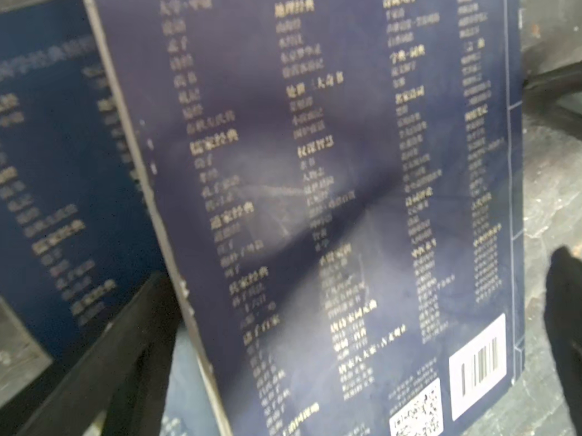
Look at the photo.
Input: Depth to the point at (444, 342), please.
Output: 14.9 centimeters.
Input: whether the point at (540, 83) is farther from the viewer than the point at (543, 199)
Write 1 for yes and 0 for no.
Output: 0
Input: Kindly provide the distance between the point at (195, 226) and the point at (540, 83).
Output: 14.9 centimeters.
Input: In this picture, how far from the camera is the point at (404, 304)?
Output: 13.2 centimeters.
Input: Can you measure the point at (287, 56) to the point at (143, 435)?
Output: 8.6 centimeters.
